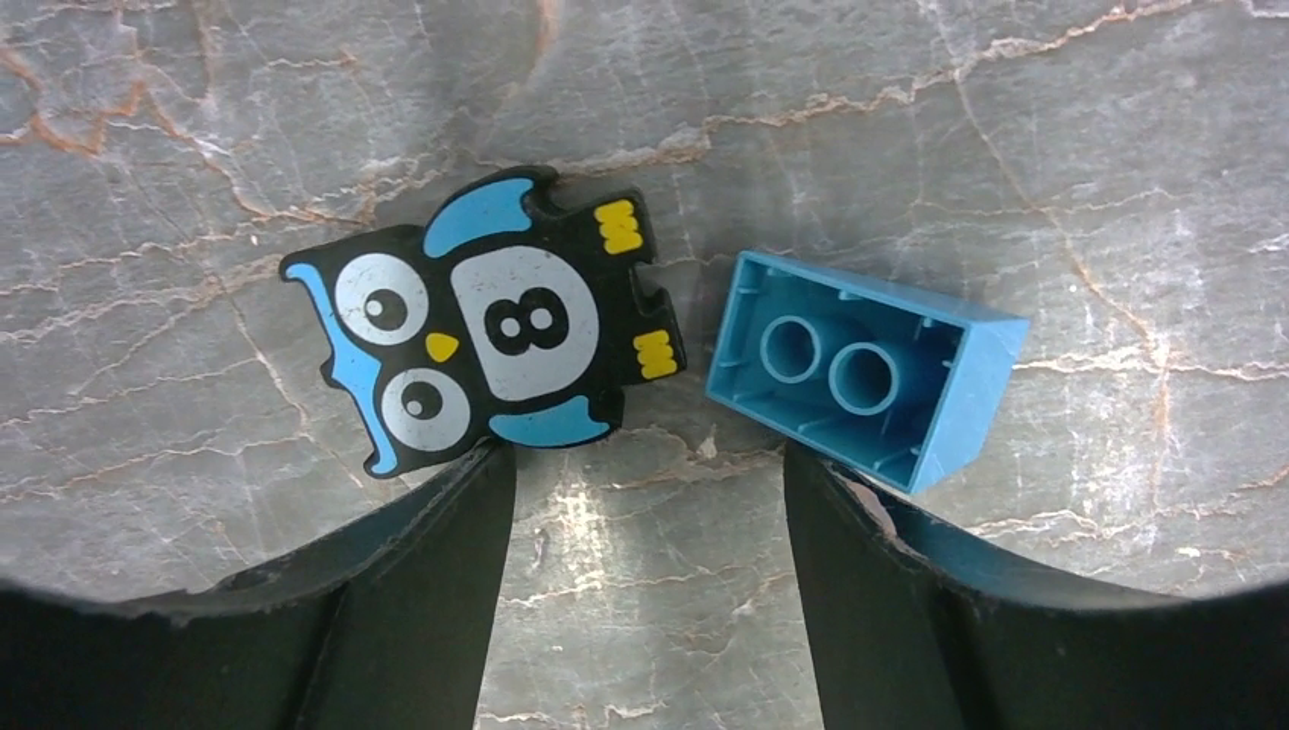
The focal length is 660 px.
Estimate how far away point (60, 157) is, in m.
0.132
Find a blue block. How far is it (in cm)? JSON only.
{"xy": [861, 361], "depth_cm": 12.8}
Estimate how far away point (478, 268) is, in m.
0.132
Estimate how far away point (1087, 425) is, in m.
0.150
